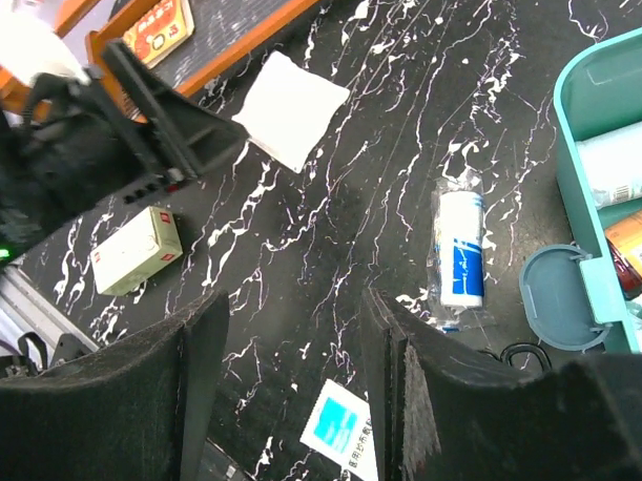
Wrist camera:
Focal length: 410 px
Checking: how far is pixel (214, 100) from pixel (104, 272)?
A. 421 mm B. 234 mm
B.
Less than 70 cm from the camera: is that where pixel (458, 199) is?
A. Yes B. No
A.
